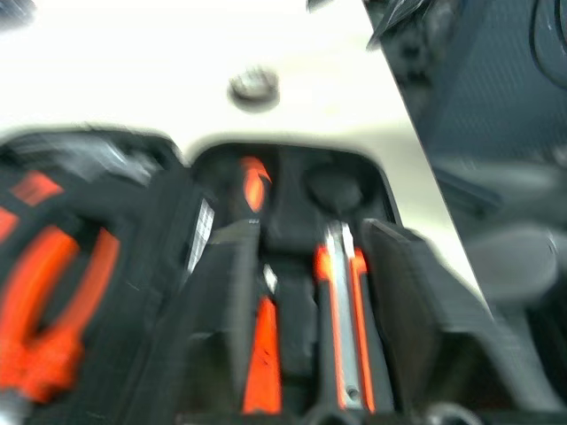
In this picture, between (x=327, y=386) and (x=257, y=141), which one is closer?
(x=327, y=386)

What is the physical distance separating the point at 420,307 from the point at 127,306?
152 mm

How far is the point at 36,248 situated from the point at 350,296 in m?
0.18

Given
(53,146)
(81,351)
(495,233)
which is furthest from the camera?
(495,233)

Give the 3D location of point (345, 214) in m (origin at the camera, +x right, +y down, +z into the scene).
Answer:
(0.041, 0.001, 0.230)

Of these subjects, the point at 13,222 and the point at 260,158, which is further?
the point at 260,158

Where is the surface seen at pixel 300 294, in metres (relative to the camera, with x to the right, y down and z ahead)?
(0.009, 0.044, 0.190)

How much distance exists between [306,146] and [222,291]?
0.688ft

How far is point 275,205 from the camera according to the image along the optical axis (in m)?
0.23

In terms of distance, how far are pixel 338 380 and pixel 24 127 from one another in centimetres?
30.2

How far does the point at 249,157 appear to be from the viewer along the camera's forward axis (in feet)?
0.87

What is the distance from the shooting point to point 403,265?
0.07m

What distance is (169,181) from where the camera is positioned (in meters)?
0.23

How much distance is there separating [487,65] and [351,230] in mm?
999

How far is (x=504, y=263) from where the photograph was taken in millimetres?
380

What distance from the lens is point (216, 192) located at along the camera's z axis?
23.8cm

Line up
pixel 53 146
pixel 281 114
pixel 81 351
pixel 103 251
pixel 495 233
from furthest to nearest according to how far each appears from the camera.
pixel 495 233 > pixel 281 114 > pixel 53 146 > pixel 103 251 > pixel 81 351

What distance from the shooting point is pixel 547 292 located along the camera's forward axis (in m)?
0.35

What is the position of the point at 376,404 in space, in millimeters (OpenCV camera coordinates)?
(43, 88, 160)

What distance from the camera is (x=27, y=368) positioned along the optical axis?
0.16m

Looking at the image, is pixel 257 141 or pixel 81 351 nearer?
pixel 81 351

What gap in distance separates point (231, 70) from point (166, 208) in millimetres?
190

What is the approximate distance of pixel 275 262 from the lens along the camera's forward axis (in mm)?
210
